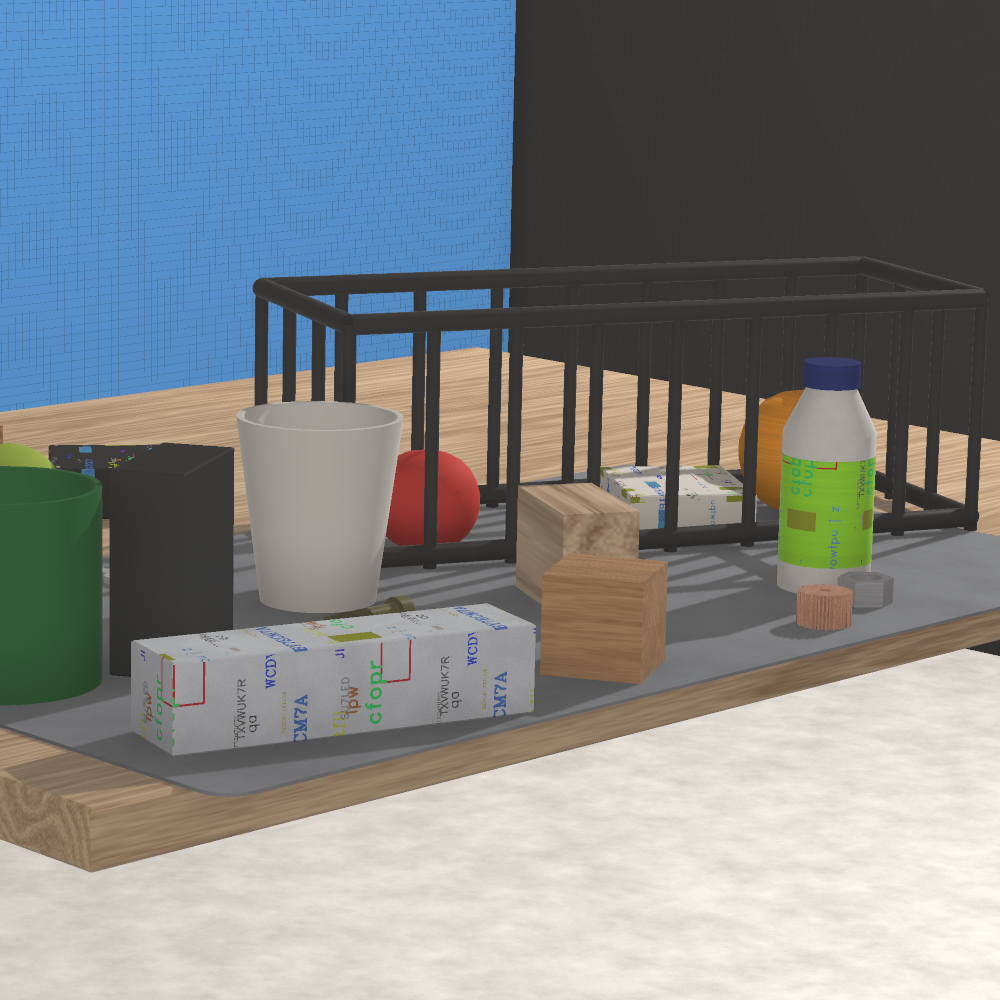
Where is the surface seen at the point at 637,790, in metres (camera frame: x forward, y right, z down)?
(4.186, 0.164, 0.347)

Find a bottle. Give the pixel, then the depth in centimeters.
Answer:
(826,478), 183.8 centimeters

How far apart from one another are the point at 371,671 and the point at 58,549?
15.7cm

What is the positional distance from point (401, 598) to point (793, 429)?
0.238 meters

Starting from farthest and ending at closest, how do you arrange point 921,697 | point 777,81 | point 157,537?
point 777,81 > point 921,697 > point 157,537

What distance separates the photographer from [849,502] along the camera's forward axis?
184.2 cm

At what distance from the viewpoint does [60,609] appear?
1.601 meters

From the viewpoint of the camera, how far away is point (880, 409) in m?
4.959

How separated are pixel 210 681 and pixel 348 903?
7.374 feet

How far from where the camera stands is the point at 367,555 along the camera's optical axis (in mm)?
1790

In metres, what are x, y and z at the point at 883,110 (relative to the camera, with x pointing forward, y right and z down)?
(4.886, 0.535, -0.543)

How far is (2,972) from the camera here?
350.2 cm

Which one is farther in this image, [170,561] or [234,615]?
[234,615]

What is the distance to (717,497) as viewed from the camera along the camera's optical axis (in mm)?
1978

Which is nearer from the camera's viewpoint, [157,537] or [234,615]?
[157,537]

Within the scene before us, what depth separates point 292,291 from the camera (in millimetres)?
1928

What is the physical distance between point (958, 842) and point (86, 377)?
145.7cm

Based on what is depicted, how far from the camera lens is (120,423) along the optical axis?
2306 mm
